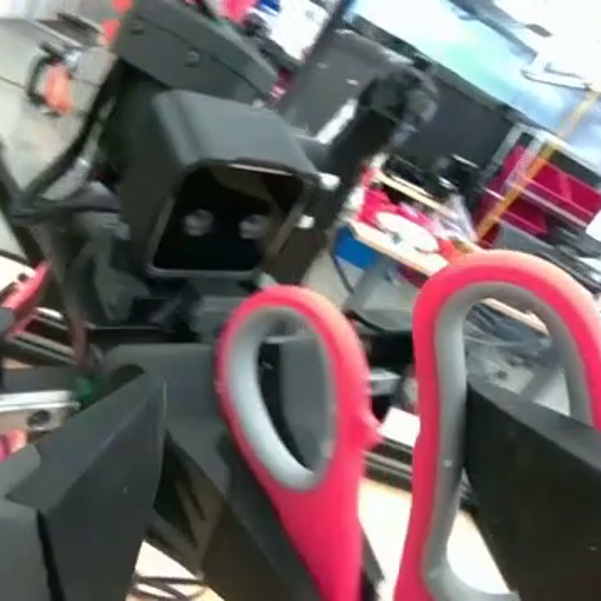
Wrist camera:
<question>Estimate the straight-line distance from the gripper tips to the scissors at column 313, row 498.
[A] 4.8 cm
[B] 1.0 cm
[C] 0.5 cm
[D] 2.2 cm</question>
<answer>D</answer>
